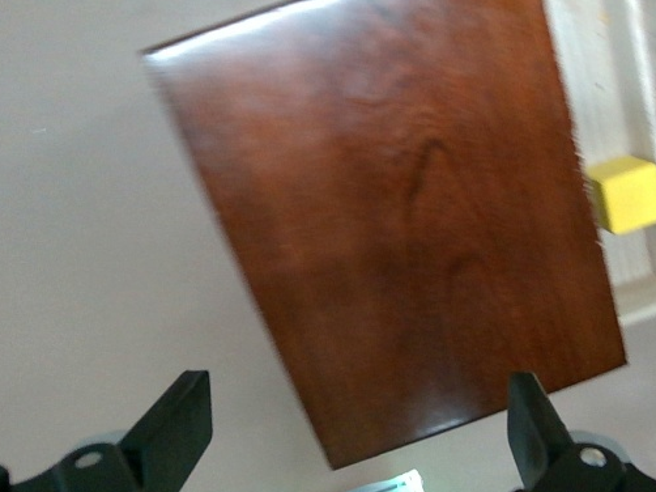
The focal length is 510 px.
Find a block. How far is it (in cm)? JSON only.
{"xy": [627, 190], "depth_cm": 42.0}
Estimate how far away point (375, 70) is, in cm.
33.2
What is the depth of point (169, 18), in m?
0.50
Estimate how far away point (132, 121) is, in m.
0.52
